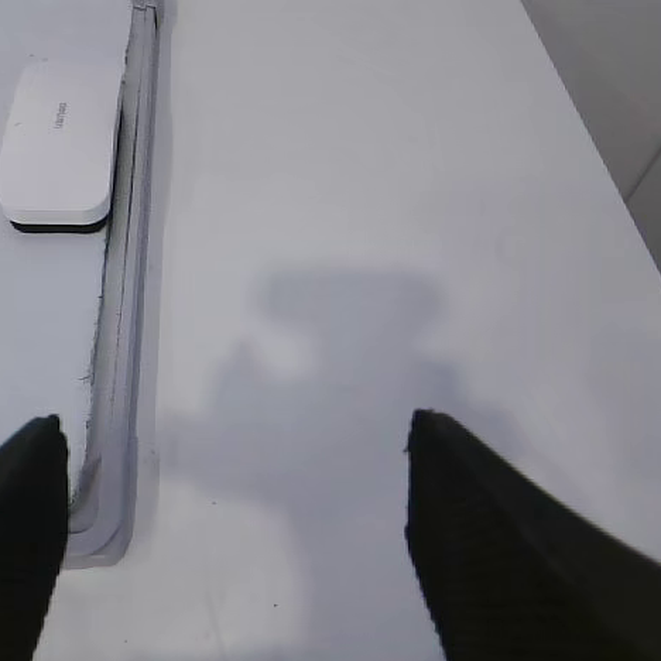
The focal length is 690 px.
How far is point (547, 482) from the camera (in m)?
0.326
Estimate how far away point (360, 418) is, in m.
0.341
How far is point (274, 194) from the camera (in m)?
0.433
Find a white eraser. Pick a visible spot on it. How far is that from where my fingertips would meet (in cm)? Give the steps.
Where the fingertips would meet: at (236, 458), depth ≈ 12.1 cm
White eraser: at (57, 158), depth ≈ 38.5 cm
Forward = object depth - fingertip depth = 38.5 - 12.1 = 26.4 cm
Right of the fingertips ≈ -10.2 cm
Down from the fingertips ≈ -11.1 cm
Total distance = √(forward² + right² + down²) = √(26.4² + (-10.2)² + (-11.1)²) = 30.4 cm
